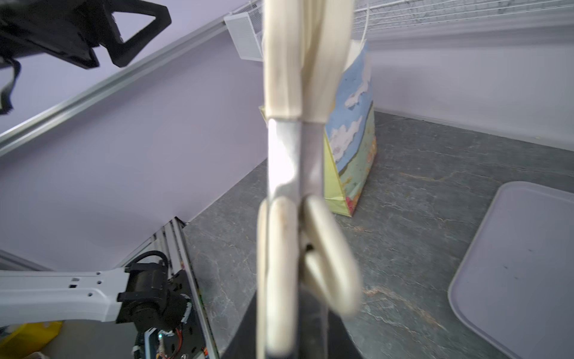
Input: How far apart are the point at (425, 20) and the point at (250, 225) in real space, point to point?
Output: Straight line: 63.1 centimeters.
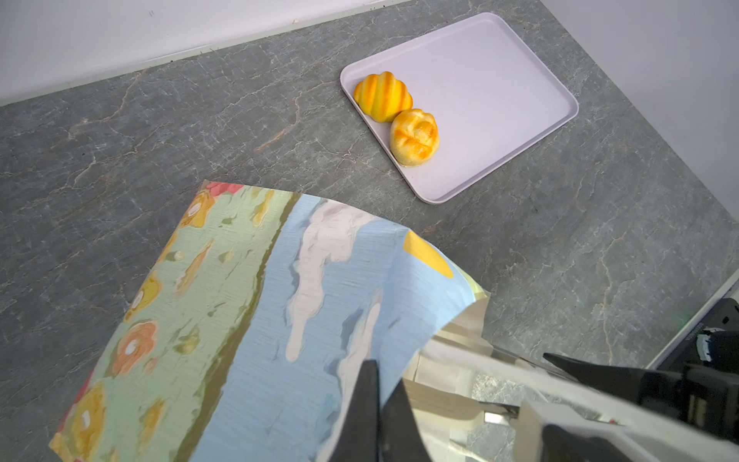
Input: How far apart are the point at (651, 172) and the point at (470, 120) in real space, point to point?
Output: Straight line: 35.3 centimeters.
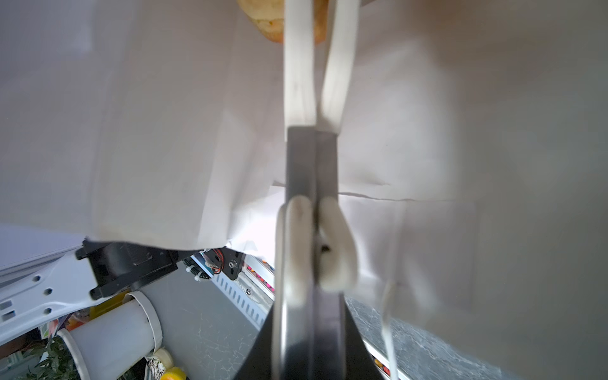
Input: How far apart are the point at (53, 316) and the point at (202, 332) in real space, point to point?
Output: Straight line: 27.6 centimeters.
